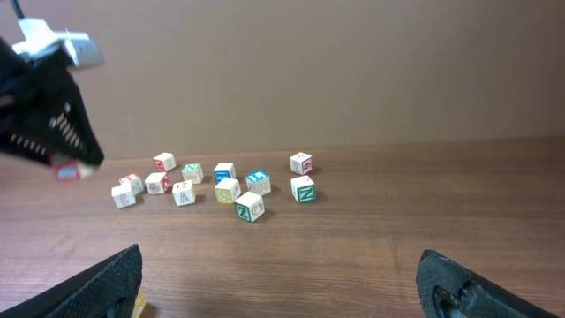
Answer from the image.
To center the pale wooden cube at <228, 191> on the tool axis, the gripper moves 8.5 centimetres to the left and 16.9 centimetres down.
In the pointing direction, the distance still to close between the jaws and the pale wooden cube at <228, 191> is 32.7 centimetres.
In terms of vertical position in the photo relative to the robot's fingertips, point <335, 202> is further up.
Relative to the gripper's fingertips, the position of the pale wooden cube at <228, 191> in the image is higher.
